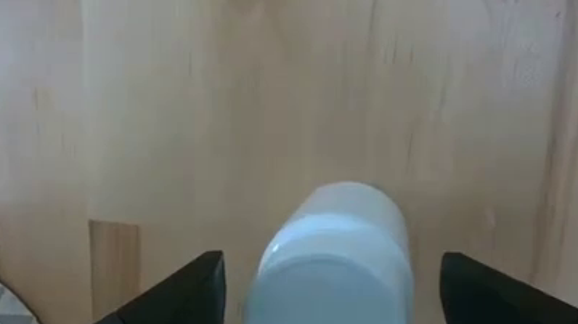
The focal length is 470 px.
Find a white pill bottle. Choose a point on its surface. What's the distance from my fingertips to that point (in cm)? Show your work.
Where the fingertips would meet: pixel (335, 273), depth ≈ 11.0 cm
White pill bottle: pixel (331, 295), depth ≈ 10.3 cm
Forward = object depth − fingertip depth = 10.3 − 11.0 = -0.7 cm
Right of the fingertips ≈ -0.1 cm
Down from the fingertips ≈ 0.4 cm
Distance = √(forward² + right² + down²) = √((-0.7)² + (-0.1)² + 0.4²) = 0.8 cm
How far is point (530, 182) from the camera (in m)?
0.159
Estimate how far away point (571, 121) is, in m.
0.152
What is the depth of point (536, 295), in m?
0.082
